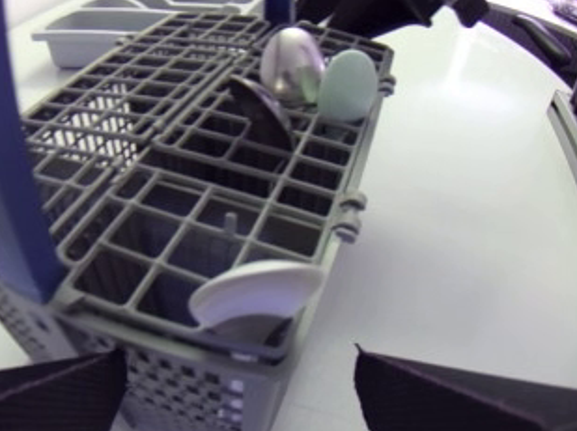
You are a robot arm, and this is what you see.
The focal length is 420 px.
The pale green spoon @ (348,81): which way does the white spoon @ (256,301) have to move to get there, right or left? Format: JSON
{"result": "right"}
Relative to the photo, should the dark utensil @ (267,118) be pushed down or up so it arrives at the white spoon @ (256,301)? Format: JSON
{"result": "down"}
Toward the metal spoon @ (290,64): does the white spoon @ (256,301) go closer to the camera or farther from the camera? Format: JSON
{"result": "farther"}
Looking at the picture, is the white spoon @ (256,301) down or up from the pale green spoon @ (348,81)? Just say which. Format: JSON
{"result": "down"}
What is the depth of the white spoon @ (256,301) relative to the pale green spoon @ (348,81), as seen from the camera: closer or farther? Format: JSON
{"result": "closer"}
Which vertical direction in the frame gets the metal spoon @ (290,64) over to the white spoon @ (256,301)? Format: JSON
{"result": "down"}
